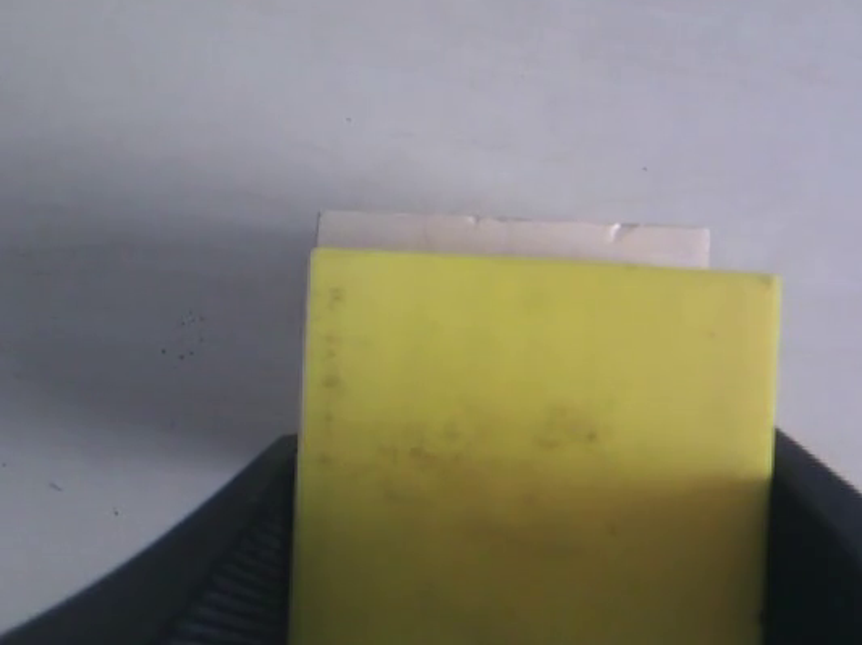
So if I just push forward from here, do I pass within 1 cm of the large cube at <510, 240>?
No.

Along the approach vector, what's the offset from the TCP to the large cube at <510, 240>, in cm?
About 5.2 cm.

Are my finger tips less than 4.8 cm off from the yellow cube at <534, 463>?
Yes.

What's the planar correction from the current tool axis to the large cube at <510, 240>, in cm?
Left: 0.2 cm, then up: 2.3 cm.

